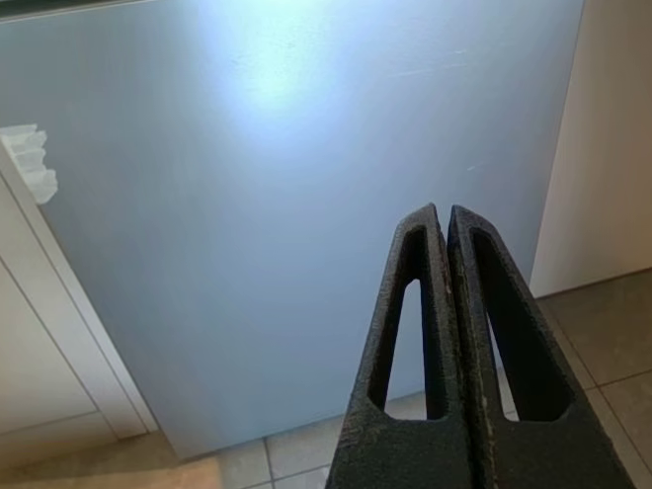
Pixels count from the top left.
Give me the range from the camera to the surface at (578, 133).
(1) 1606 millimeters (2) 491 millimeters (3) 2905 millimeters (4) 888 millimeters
4
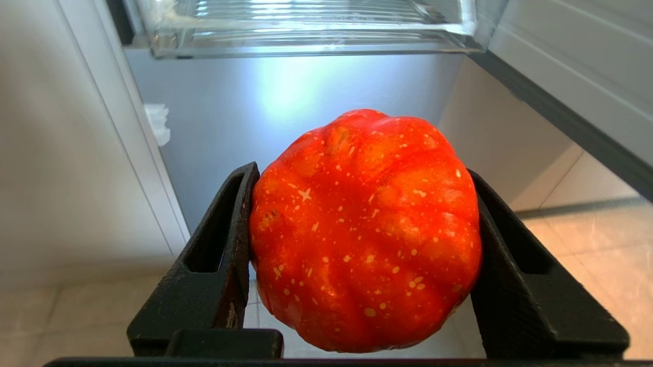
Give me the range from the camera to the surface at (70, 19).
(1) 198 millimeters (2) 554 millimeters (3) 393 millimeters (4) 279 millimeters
2
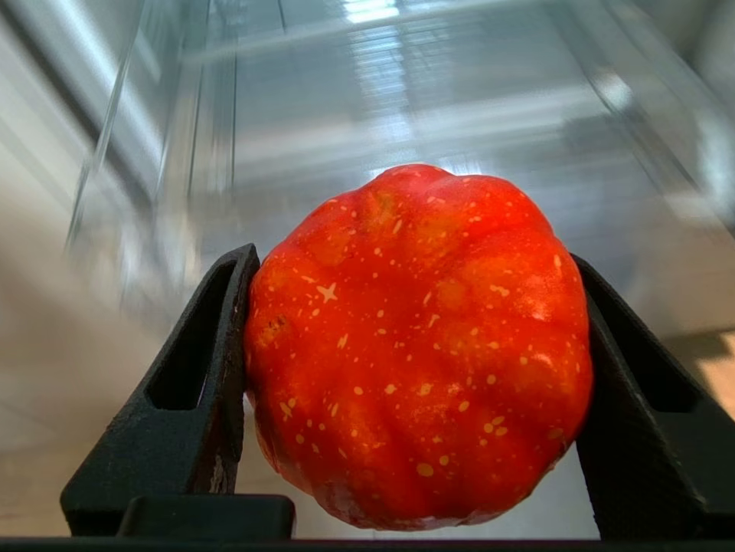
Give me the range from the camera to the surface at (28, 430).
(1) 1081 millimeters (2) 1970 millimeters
1
